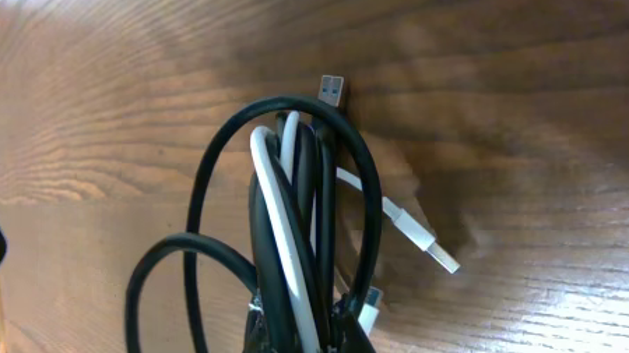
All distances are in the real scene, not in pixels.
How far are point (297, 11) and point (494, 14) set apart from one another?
9.2 cm

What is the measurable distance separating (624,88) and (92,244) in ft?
1.354

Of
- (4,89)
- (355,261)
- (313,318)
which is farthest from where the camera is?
(4,89)

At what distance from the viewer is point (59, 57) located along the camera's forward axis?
1.450 ft

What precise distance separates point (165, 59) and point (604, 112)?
0.248 m

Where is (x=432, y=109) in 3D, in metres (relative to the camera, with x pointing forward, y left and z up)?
(0.163, -0.042, 0.024)

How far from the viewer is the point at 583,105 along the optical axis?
0.130 metres

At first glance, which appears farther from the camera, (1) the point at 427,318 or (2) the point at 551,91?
(1) the point at 427,318

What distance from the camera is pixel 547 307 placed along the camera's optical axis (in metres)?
0.140

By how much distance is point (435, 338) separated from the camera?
167mm

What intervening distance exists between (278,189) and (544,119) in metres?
0.090

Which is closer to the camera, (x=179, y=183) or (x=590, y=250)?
(x=590, y=250)

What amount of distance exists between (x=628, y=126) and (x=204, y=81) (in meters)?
0.207

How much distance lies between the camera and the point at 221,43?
0.817ft

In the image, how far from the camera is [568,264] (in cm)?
13.5

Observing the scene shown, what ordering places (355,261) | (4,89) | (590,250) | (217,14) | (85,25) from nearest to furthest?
(590,250) < (355,261) < (217,14) < (85,25) < (4,89)

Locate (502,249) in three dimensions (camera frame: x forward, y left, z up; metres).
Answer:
(0.148, -0.061, -0.024)

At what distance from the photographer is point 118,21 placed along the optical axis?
34.0cm

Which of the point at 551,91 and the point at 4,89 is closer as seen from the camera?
the point at 551,91

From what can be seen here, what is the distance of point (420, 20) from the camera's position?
0.539ft

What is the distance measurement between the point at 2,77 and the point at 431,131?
2.192ft

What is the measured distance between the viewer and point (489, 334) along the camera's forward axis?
6.01 inches

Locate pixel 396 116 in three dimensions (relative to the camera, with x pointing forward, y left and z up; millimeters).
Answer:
(174, -31, 23)
